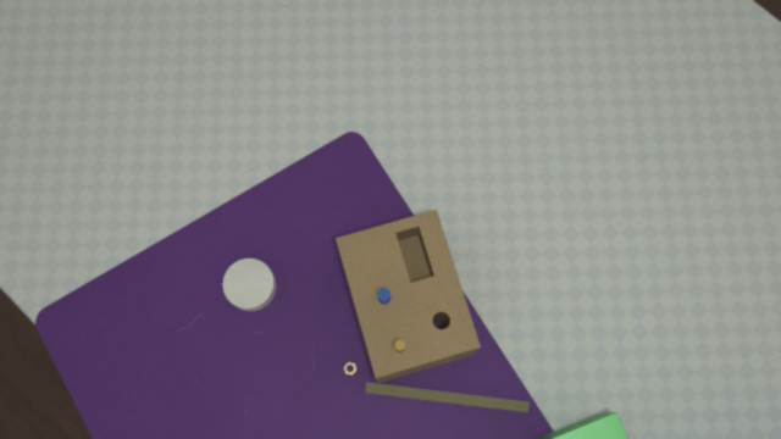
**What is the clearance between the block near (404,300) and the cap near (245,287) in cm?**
~6 cm

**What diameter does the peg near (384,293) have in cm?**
~1 cm

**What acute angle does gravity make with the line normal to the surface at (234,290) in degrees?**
~0 degrees

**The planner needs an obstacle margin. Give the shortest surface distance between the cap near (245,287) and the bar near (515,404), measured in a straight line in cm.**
~11 cm

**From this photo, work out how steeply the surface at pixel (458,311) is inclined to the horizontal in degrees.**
~0 degrees

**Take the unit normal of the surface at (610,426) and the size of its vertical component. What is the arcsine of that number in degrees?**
~90 degrees

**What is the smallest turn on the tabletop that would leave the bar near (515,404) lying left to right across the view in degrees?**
~7 degrees

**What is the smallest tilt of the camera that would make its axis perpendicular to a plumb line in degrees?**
~76 degrees

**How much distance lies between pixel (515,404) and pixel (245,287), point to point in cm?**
~25 cm

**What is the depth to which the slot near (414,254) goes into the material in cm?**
~3 cm

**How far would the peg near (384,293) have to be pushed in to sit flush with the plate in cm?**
~2 cm

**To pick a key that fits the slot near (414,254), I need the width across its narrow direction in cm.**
~2 cm

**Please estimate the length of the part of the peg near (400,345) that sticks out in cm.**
~3 cm

